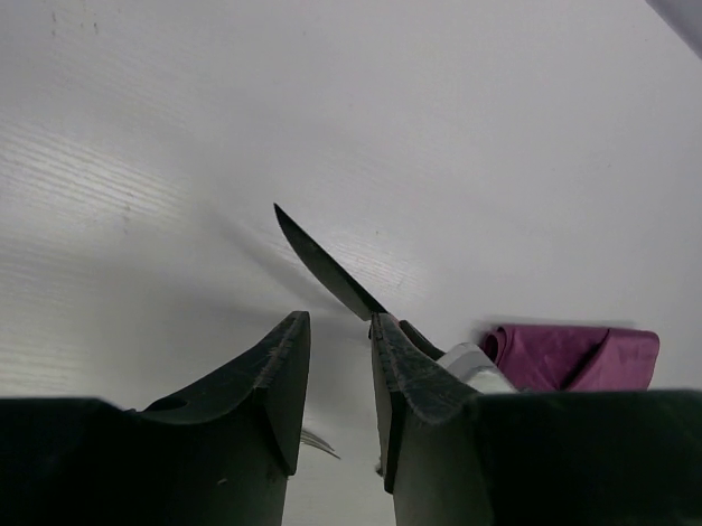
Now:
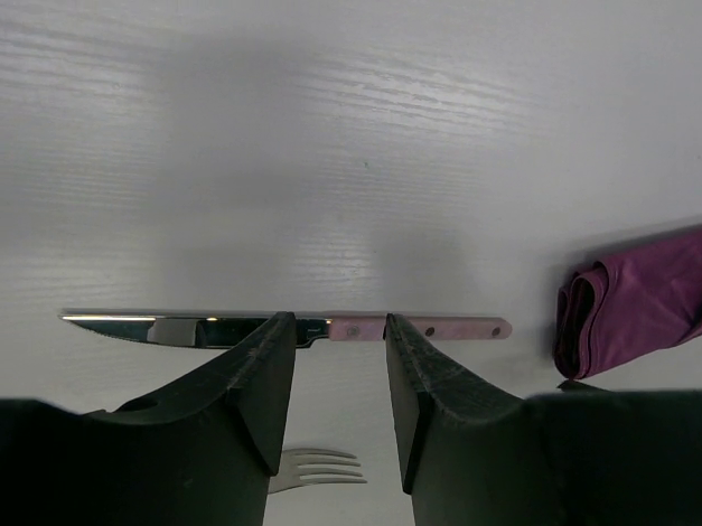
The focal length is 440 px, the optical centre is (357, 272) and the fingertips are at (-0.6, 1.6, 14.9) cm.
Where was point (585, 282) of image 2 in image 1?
[492, 337]
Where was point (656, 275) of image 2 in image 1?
[535, 347]
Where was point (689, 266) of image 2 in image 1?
[553, 347]
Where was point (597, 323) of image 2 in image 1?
[499, 370]
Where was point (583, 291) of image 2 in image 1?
[491, 344]
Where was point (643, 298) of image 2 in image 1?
[527, 362]
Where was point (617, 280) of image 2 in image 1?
[511, 341]
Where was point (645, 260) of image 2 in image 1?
[527, 334]
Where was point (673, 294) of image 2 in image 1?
[545, 366]
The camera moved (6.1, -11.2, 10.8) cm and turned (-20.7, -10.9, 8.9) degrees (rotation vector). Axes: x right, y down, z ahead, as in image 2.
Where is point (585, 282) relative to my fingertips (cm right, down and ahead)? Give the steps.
Match in image 1: (492, 337)
Lens distortion: small
Without the rotation = (492, 337) rotated by (20.7, 10.9, -8.9) degrees = (592, 143)
Disparity in y = 143 - 282 = -139 px
Pixels from centre = 143 - 272 = -129 px
Depth = (focal length * move down - pixels from centre * move ahead) / disparity = (440 * (-11.2) - (-129) * 10.8) / (-139) = (-4928 - (-1393.2)) / (-139) = -3534.8 / (-139) = 25.4 cm
Right of the camera ~ 13.3 cm
Down from the camera ~ 0.6 cm
From the fingertips = (right, down, depth) - fingertips = (13.3, 0.6, 25.4) - (-0.6, 1.6, 14.9) = (13.9, -1.0, 10.5) cm
Would the fingertips close on that exact spot? no
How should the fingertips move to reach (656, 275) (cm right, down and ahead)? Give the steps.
Match in image 1: (535, 347)
Lens distortion: small
Without the rotation = (535, 347) rotated by (20.7, 10.9, -8.9) degrees = (644, 146)
Disparity in y = 146 - 275 = -129 px
Pixels from centre = 146 - 272 = -126 px
Depth = (focal length * move down - pixels from centre * move ahead) / disparity = (440 * (-11.2) - (-126) * 10.8) / (-129) = (-4928 - (-1360.8)) / (-129) = -3567.2 / (-129) = 27.7 cm
Right of the camera ~ 19.1 cm
Down from the camera ~ 0.2 cm
From the fingertips = (right, down, depth) - fingertips = (19.1, 0.2, 27.7) - (-0.6, 1.6, 14.9) = (19.7, -1.4, 12.8) cm
Would the fingertips close on that exact spot? no
